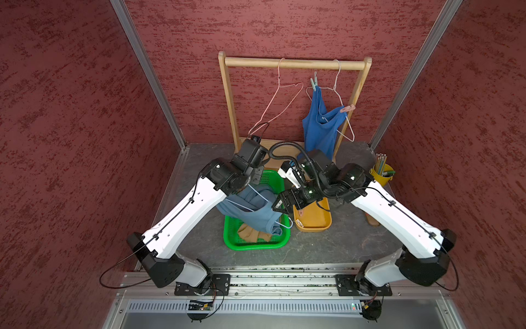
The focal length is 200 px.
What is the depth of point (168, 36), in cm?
80.4
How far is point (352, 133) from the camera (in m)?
0.737
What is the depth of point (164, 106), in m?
1.030
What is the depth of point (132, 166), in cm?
80.8
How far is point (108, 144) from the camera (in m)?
0.690
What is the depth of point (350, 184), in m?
0.436
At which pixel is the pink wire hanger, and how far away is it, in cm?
(301, 83), 94.6 cm
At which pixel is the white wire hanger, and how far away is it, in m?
(352, 140), 0.744 m
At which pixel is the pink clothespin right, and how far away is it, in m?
(350, 108), 0.729 m
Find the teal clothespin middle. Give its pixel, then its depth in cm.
(314, 85), 86.7 cm
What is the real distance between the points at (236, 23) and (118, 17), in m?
0.429
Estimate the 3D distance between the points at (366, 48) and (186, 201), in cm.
91.0
